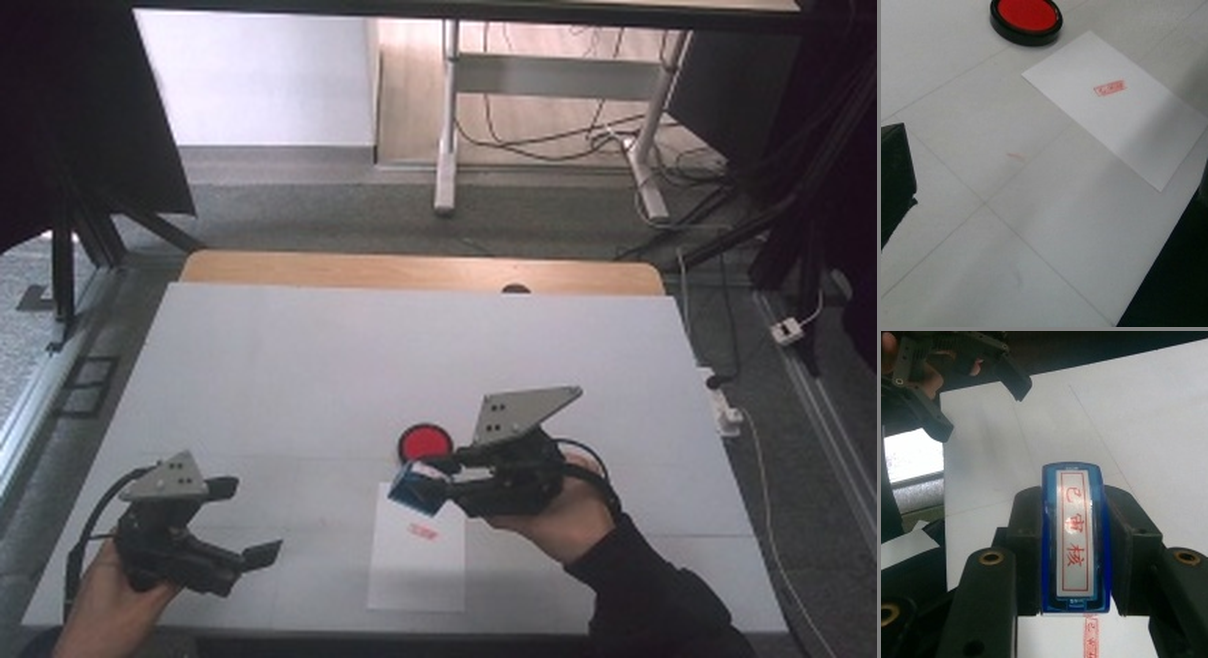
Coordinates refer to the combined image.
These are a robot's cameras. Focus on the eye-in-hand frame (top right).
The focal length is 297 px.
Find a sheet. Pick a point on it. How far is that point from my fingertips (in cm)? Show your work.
Where the fingertips would meet: at (1051, 150), depth ~ 10.8 cm
Sheet: at (1130, 114), depth ~ 25.8 cm
Forward = object depth - fingertip depth = 25.8 - 10.8 = 15.0 cm
Right of the fingertips ~ 7.7 cm
Down from the fingertips ~ -3.8 cm
Distance = sqrt(forward**2 + right**2 + down**2) = sqrt(15.0**2 + 7.7**2 + (-3.8)**2) = 17.3 cm
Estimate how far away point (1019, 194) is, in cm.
20.0
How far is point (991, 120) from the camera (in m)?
0.224
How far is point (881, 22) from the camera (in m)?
0.248
